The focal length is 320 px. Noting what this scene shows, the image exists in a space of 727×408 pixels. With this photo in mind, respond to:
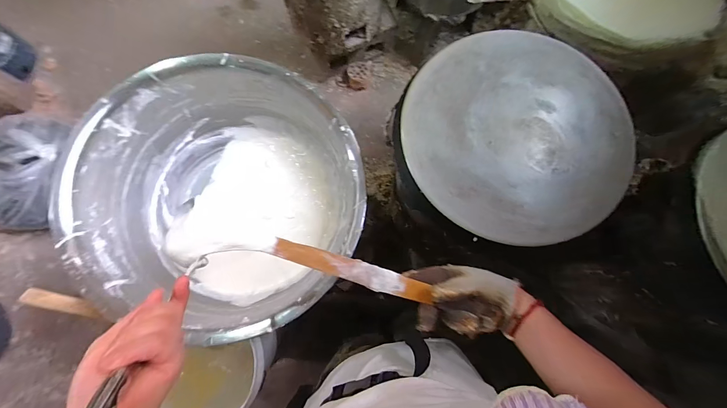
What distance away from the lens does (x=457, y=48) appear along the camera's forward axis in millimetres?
561

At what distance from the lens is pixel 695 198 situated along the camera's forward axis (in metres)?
0.563

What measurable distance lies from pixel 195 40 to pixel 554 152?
5.867ft

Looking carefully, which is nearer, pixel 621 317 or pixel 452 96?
pixel 452 96

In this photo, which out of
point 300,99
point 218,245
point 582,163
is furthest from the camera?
point 300,99

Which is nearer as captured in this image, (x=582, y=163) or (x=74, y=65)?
(x=582, y=163)

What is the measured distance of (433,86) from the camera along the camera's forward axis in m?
0.551

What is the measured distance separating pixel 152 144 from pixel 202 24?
4.018ft

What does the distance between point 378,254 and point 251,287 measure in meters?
0.499

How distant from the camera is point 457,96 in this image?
1.791 ft

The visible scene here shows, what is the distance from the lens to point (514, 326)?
432 mm

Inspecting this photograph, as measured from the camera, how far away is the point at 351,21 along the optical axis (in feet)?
3.719

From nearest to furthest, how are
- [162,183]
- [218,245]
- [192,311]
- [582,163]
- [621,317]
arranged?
[218,245], [582,163], [192,311], [162,183], [621,317]

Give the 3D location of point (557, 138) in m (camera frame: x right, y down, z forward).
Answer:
(0.317, -0.107, 0.520)

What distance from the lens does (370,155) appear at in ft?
4.897

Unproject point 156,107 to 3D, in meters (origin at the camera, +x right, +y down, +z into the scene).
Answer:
(-0.443, -0.207, 0.684)

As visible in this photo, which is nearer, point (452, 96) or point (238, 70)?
point (452, 96)

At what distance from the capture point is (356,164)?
0.662m

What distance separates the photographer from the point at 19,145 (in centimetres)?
128.6

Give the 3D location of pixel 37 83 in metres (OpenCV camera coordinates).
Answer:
(-1.527, -0.565, 1.496)

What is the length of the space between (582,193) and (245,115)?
73.1 cm

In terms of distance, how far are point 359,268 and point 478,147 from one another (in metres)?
0.276

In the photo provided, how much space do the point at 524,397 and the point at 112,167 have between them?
0.805m
